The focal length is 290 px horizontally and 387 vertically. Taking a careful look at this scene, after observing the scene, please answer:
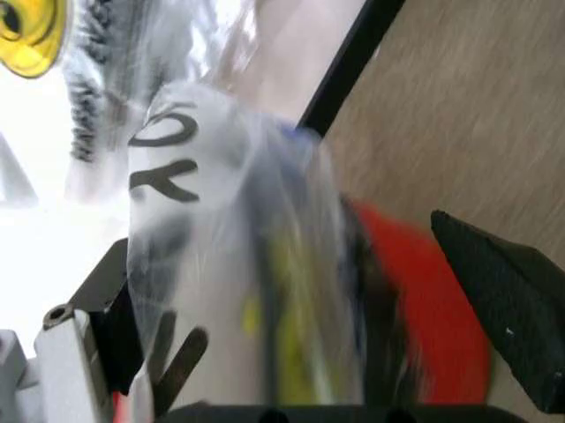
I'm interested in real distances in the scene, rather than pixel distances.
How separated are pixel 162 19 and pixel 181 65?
36 millimetres

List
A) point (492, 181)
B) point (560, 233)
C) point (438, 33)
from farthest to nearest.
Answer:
1. point (438, 33)
2. point (492, 181)
3. point (560, 233)

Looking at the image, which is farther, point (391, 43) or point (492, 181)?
point (391, 43)

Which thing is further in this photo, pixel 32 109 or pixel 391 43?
pixel 391 43

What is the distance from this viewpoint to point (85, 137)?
0.985 feet

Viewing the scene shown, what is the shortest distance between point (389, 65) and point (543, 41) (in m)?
0.16

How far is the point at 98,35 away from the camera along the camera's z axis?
260mm

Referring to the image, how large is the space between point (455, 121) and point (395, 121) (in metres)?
0.07

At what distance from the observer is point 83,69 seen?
0.27 m

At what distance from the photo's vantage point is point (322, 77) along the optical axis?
412mm

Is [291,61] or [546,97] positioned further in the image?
[291,61]

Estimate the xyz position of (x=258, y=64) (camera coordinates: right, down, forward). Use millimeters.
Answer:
(-26, -137, 352)

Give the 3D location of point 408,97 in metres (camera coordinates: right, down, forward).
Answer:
(0.165, -0.111, 0.365)

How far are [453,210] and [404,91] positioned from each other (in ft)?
0.43

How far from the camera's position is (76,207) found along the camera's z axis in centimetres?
33.6

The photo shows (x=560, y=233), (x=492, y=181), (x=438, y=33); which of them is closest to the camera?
(x=560, y=233)

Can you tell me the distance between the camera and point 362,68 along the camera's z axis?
412 millimetres

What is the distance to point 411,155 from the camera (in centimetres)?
35.8

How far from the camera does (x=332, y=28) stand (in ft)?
1.21

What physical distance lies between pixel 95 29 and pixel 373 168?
33.8 cm

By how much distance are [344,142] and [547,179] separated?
24.0cm

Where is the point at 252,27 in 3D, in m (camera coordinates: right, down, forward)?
(-0.028, -0.148, 0.303)

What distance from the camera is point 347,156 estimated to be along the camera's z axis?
0.43m
